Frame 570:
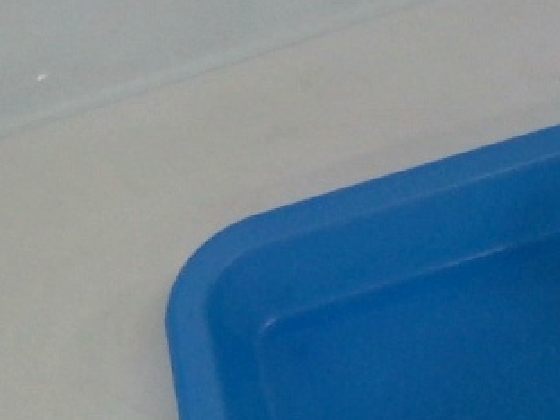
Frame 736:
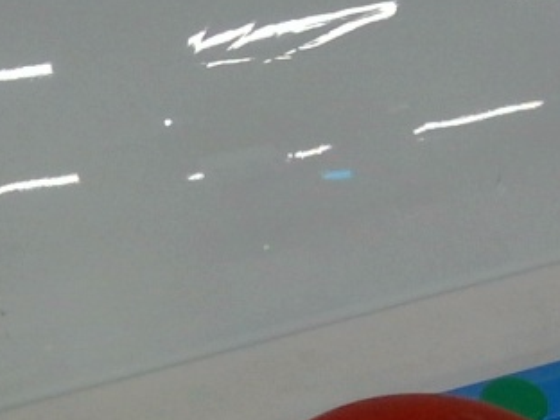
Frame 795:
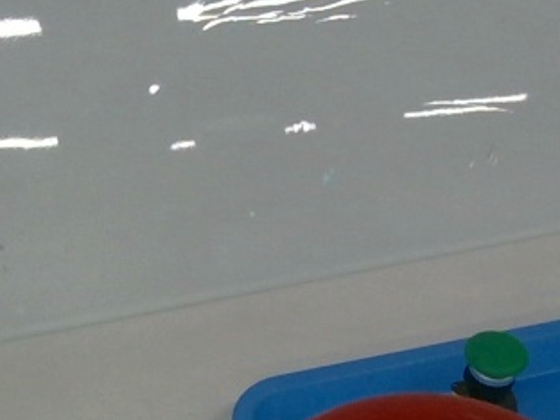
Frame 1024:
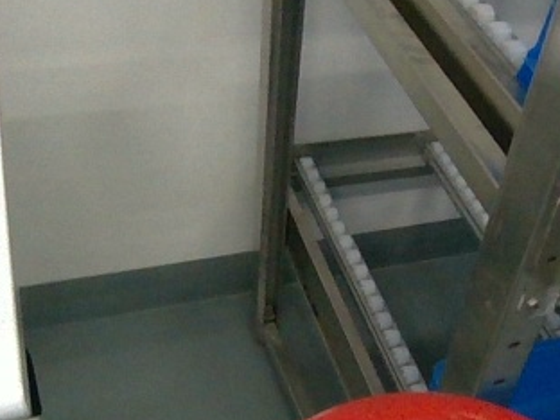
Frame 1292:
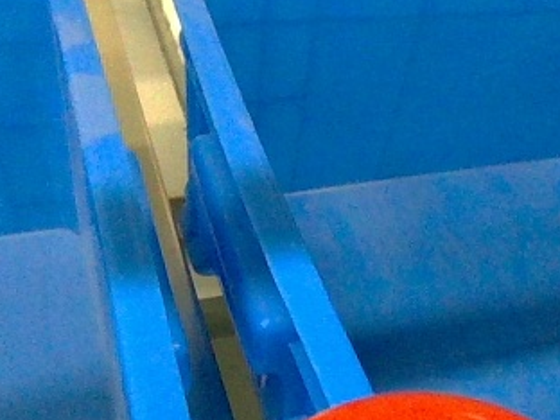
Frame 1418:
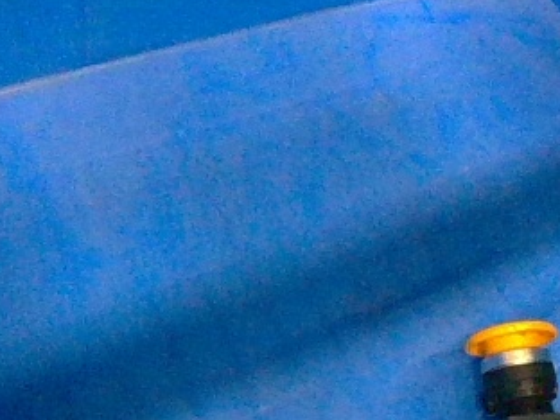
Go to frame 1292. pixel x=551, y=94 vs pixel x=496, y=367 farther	pixel x=551, y=94
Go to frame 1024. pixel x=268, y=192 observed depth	123.6 centimetres
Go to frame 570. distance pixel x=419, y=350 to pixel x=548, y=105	12.7 centimetres
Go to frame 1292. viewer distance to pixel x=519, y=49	46.3 centimetres
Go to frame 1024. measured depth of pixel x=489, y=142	63.0 centimetres
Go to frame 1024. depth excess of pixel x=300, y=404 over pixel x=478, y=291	63.2 centimetres
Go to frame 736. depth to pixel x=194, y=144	56.8 centimetres
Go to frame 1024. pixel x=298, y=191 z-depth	139.3 centimetres
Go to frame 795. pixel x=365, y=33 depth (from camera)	60.6 centimetres
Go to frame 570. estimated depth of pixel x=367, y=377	22.6 centimetres
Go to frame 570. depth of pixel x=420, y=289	24.3 centimetres
